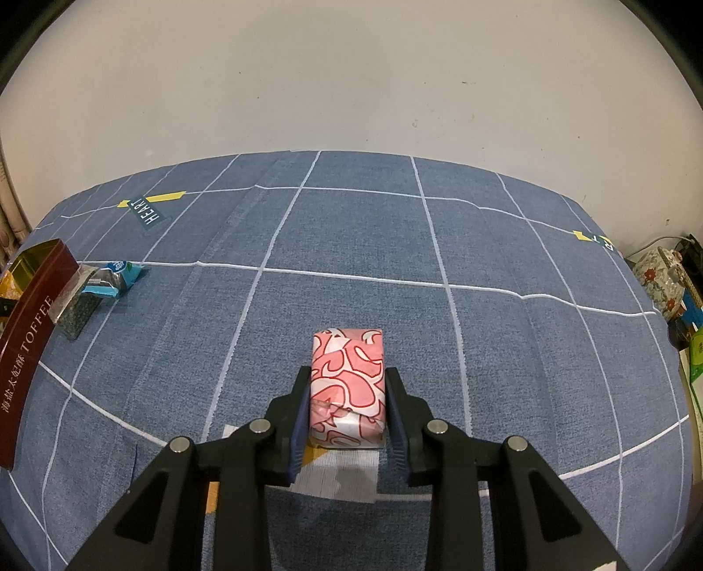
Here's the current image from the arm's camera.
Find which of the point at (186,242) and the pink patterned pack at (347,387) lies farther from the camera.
The point at (186,242).
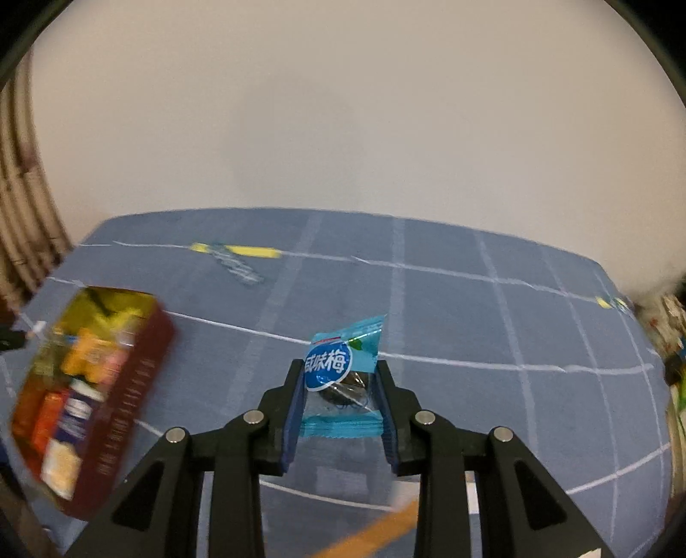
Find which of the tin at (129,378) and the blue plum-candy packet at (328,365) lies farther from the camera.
The tin.
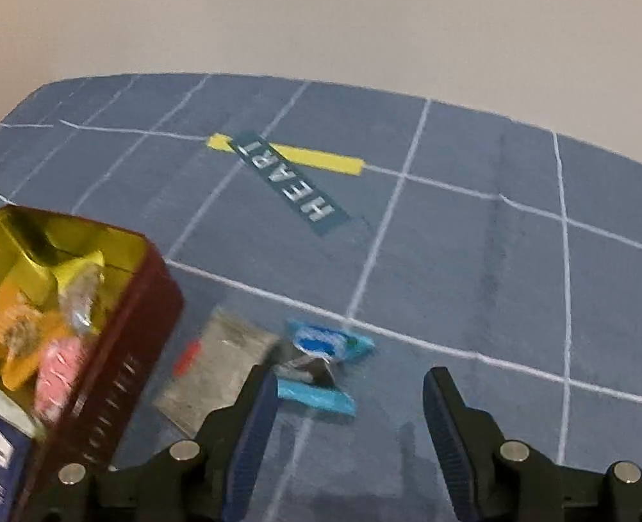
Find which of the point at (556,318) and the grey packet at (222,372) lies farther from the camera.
The point at (556,318).
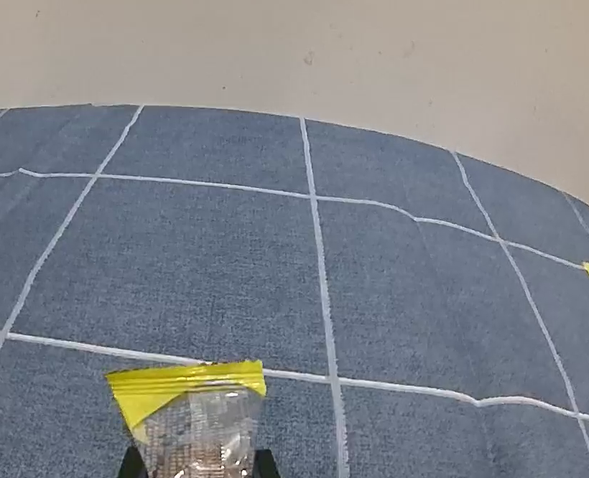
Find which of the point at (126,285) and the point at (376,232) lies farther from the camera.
The point at (376,232).
